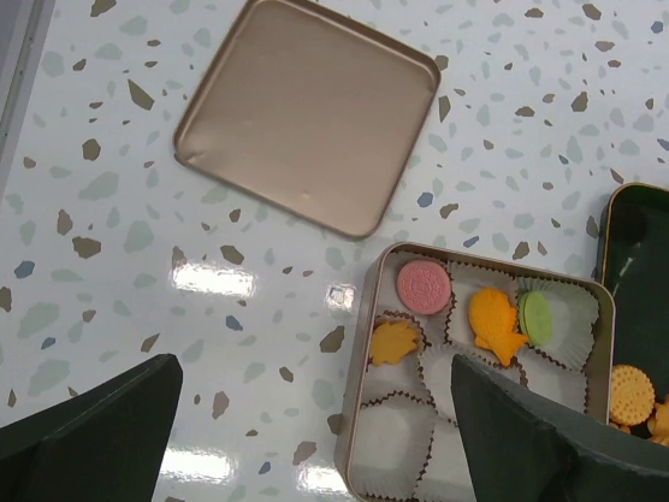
### Before grasping, the arm should get the orange fish into the image centre. Should the camera yaw right or left?
a. left
b. right
b

### Does nudging the pink round at x=424, y=288 on its left side, as the camera sees it, move it farther or closer, relative to the green round at x=537, y=312?
a. farther
b. closer
b

### Is pulling the pink round at x=424, y=288 to the right in the photo a way to move it away from the green round at x=537, y=312?
a. yes
b. no
b

### With the camera held level facing south, which way from centre lies the orange fish, east or west?
a. east
b. west
b

